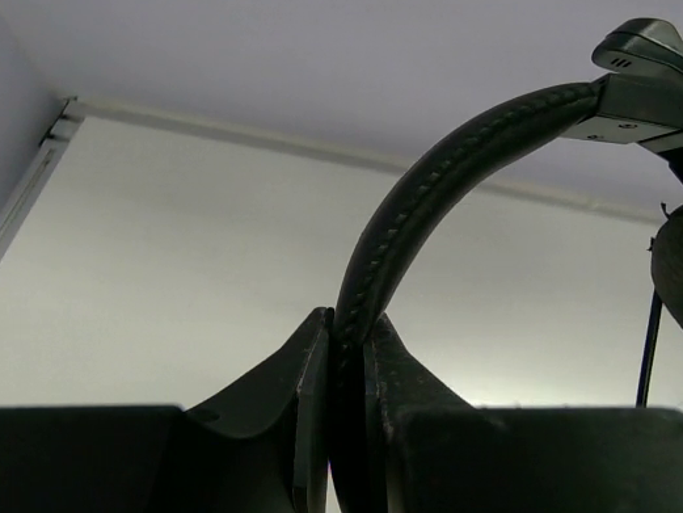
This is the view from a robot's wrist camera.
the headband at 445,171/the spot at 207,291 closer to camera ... The headband at 445,171.
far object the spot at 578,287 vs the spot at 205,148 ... The spot at 205,148.
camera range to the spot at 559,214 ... 51.8cm.
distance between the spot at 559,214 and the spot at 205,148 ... 38.6cm.
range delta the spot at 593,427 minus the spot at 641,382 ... -40.2cm.
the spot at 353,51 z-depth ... 45.1cm.
